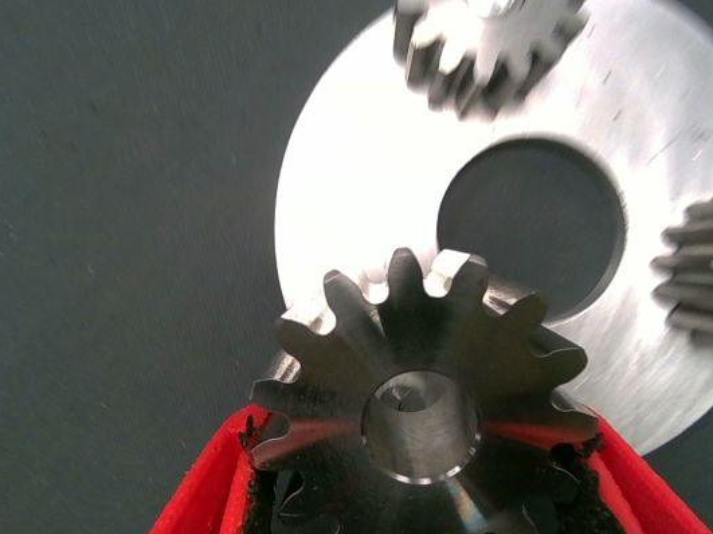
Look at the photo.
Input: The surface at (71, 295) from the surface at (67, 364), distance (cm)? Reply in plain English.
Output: Measured point to point, the surface at (71, 295) and the surface at (67, 364) are 2.0 cm apart.
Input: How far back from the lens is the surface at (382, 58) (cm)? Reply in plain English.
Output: The surface at (382, 58) has a depth from the camera of 13.7 cm.
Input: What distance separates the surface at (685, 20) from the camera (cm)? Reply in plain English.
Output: The surface at (685, 20) lies at roughly 13.7 cm from the camera.
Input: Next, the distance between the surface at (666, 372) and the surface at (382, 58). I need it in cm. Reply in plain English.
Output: The surface at (666, 372) and the surface at (382, 58) sit about 11.5 cm from each other.
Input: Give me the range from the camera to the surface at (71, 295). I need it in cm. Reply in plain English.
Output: By my estimate, the surface at (71, 295) is 14.7 cm from the camera.
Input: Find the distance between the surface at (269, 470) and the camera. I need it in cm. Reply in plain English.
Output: Measured from the camera, the surface at (269, 470) is 7.5 cm away.
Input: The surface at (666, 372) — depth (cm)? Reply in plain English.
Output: Looking through the camera, the surface at (666, 372) is about 13.8 cm away.
